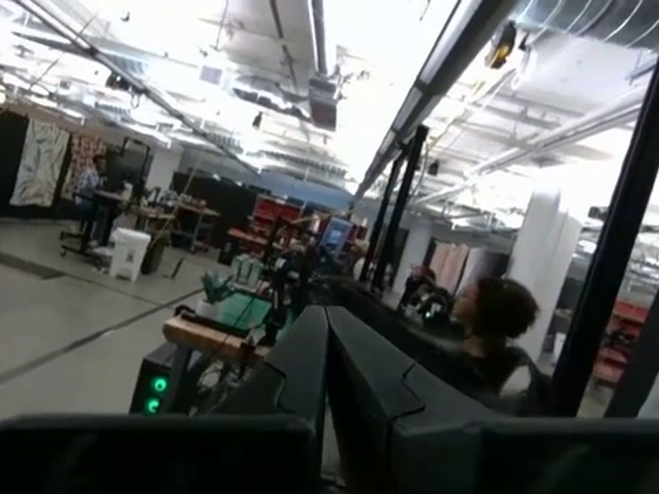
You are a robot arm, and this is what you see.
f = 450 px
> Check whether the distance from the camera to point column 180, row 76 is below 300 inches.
Yep
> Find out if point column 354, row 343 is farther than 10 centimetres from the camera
Nope
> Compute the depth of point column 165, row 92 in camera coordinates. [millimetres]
Roughly 5422 millimetres
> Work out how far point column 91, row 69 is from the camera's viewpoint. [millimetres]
Roughly 5200 millimetres
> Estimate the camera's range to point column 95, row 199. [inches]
Roughly 220.6 inches
